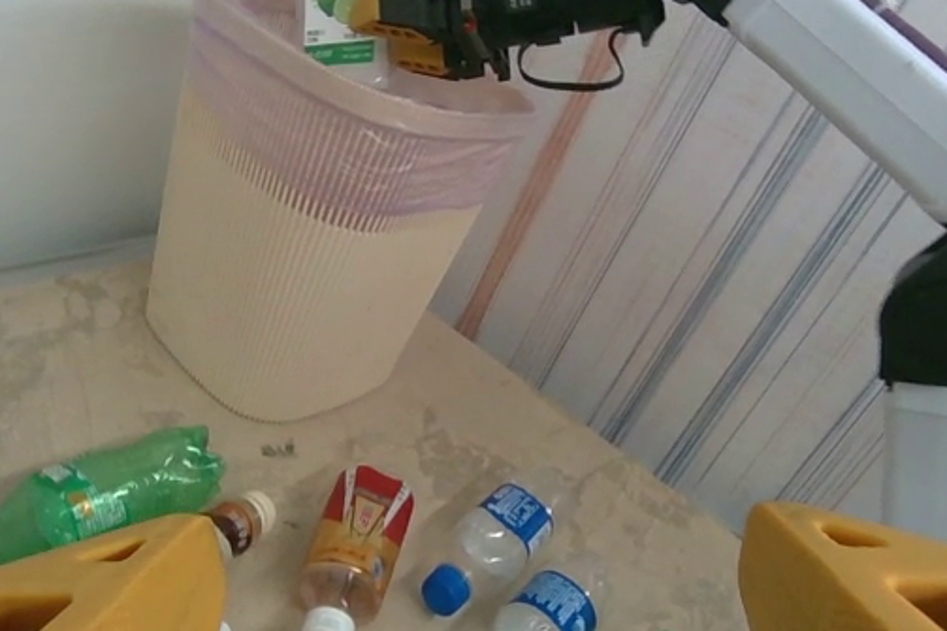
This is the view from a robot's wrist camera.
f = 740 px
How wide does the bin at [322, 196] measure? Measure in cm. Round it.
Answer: ~24cm
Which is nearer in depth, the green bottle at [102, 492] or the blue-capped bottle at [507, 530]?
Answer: the green bottle
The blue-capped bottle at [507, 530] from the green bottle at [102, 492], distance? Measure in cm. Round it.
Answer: ~28cm
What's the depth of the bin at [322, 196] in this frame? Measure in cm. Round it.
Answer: ~48cm
